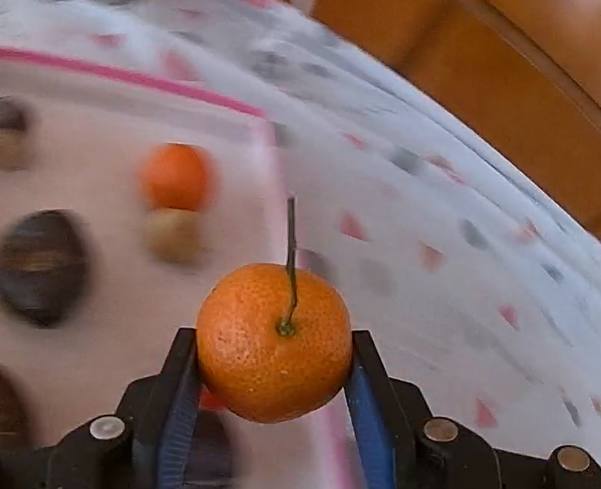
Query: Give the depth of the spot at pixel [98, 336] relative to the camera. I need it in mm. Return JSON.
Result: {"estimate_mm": 183}
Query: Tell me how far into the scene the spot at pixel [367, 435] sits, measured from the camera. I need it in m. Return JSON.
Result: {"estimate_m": 0.089}
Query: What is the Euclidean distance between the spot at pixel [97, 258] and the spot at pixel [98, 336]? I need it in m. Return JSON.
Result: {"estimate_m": 0.040}
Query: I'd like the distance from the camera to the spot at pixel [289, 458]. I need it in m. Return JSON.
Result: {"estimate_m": 0.195}
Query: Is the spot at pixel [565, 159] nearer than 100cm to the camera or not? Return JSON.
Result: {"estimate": true}
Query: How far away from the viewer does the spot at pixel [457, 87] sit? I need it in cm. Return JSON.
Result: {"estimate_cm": 49.5}
